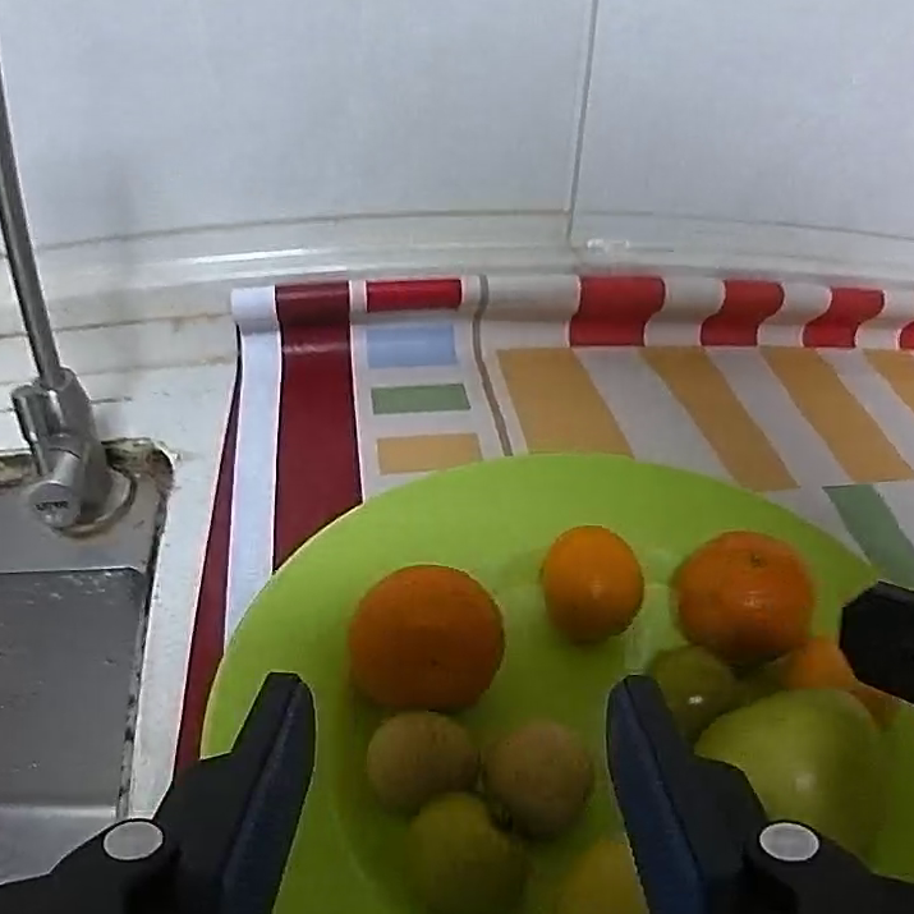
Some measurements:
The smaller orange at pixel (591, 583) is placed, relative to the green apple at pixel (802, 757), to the left in this shot.
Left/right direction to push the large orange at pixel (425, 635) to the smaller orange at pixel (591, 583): right.
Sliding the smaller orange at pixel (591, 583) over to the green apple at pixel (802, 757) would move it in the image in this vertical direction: down.
